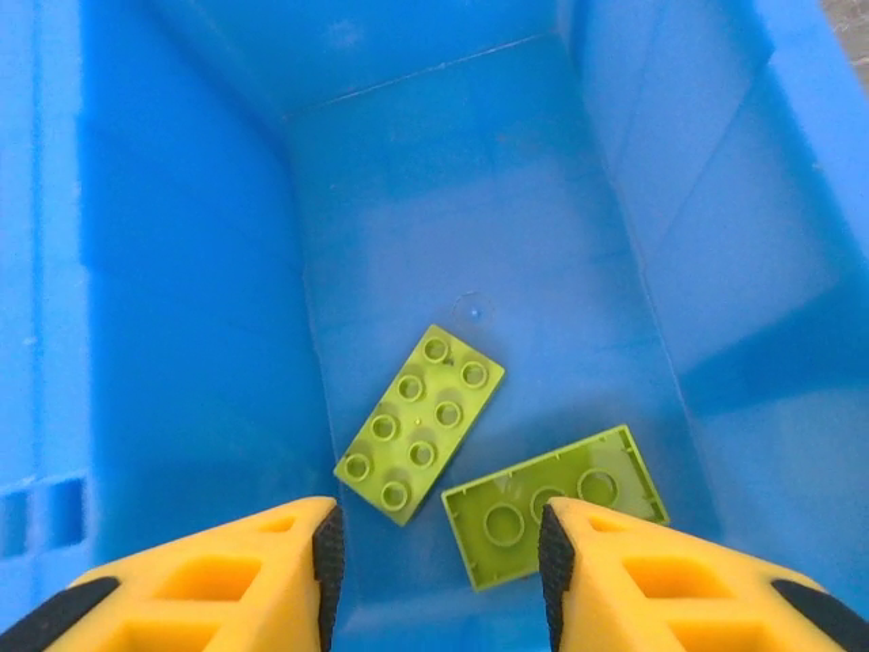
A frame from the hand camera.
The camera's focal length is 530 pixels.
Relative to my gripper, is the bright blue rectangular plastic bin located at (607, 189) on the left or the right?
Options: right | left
right
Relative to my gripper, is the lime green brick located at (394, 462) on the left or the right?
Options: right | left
left
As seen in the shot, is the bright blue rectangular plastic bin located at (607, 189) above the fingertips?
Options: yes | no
yes
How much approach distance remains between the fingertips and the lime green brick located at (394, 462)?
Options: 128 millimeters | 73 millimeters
73 millimeters
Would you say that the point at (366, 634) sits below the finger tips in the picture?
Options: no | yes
yes
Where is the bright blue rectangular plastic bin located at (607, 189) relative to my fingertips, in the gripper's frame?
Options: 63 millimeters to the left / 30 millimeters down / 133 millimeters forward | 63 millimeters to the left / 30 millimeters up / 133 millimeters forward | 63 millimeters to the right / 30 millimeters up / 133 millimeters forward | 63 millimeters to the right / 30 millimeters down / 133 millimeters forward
63 millimeters to the right / 30 millimeters up / 133 millimeters forward
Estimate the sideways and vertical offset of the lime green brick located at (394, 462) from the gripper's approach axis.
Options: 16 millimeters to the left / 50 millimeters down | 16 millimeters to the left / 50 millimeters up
16 millimeters to the left / 50 millimeters down
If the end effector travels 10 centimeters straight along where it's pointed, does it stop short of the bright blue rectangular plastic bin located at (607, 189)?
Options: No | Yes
Yes
